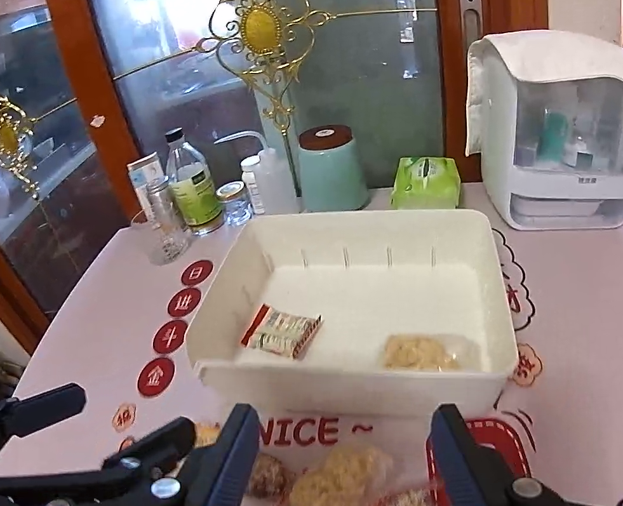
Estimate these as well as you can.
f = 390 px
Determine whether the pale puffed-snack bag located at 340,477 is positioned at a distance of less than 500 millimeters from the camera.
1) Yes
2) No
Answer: 1
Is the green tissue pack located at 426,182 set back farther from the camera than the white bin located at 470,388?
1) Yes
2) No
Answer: 1
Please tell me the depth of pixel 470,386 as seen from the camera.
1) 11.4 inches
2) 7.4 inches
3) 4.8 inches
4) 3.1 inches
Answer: 1
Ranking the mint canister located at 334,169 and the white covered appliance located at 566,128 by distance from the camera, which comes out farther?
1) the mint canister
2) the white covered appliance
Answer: 1
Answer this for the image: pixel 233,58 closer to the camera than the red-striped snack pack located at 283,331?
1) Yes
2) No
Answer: 2
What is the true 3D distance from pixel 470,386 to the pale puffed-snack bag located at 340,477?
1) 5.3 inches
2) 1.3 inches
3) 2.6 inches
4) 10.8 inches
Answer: 1
